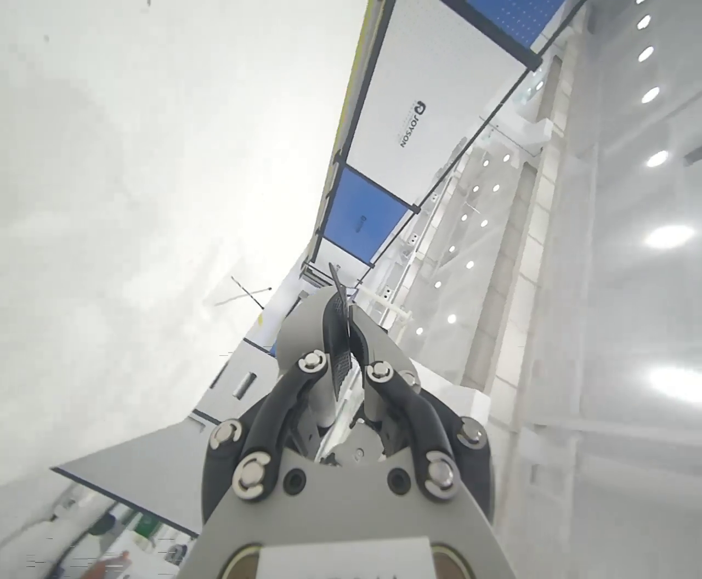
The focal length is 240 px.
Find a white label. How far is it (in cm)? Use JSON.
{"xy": [391, 557], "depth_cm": 4.6}
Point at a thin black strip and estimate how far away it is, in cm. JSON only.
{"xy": [376, 45], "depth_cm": 180.1}
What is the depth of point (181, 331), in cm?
32.3
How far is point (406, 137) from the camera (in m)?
2.177
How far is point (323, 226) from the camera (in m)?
3.509
